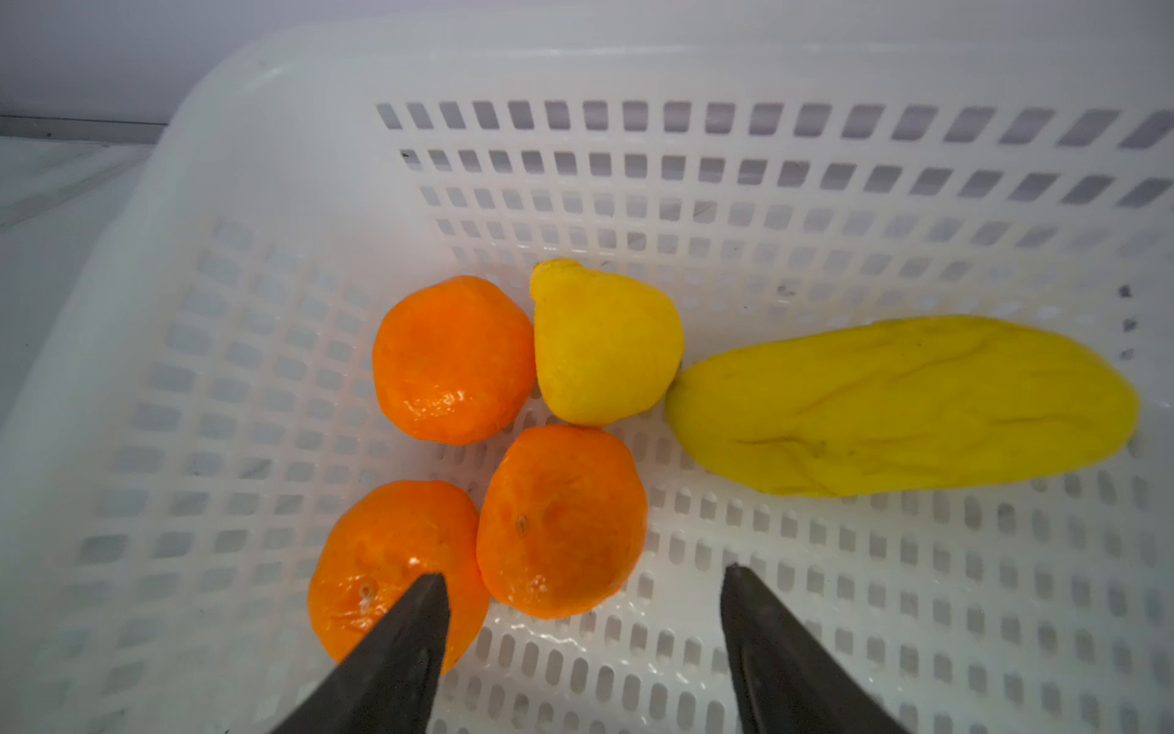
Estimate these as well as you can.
Question: Is it accurate to tell a viewer of this photo that the tangerine at (x=564, y=513) sits on the right side of the yellow fruit at (x=943, y=401)?
Answer: no

Question: A card covers exactly one half of the image, right or left. Which half must it be if the part of the white basket at (x=956, y=172) is showing?
Answer: left

Question: If the image is covered over from the top downward, is the tangerine at (x=564, y=513) hidden before the yellow fruit at (x=943, y=401)?
Answer: no

